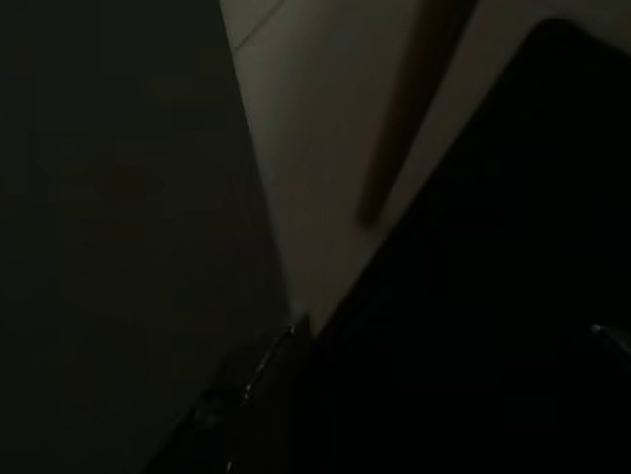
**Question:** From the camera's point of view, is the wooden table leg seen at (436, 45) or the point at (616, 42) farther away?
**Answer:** The point at (616, 42).

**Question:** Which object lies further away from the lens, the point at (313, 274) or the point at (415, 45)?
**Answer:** Farther: the point at (313, 274)

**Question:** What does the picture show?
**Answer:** A very dim view of a pale floor with a brownish, tapered leg-like object, between a dark grey surface on the left and a large black shape with a rounded corner on the right.

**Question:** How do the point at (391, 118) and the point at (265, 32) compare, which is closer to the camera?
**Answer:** the point at (391, 118)

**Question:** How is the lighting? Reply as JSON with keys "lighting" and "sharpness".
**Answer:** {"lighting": "very dark", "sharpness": "blurry"}

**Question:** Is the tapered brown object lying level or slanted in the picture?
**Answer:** It appears slanted, with its narrow end pointing down and to the left.

